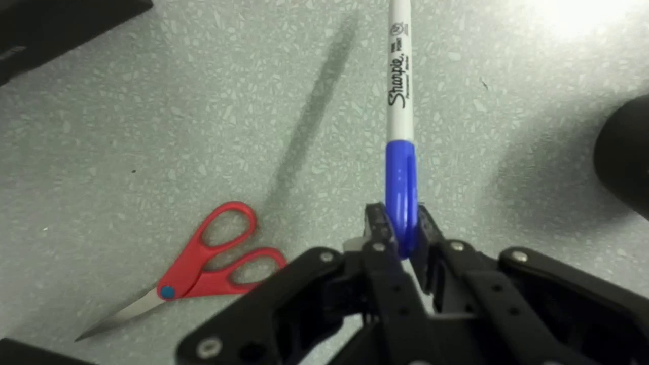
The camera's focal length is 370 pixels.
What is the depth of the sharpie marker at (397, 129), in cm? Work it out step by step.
Real size ≈ 1.1 cm
Edge pixels: (387, 129), (413, 129)
Apparent size = 413 - 387 = 26 px
Distance from the camera = focal length * real size / apparent size = 370 * 1.1 / 26 = 15.7 cm
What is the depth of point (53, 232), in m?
0.28
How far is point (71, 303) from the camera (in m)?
0.30
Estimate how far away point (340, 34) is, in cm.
23.5
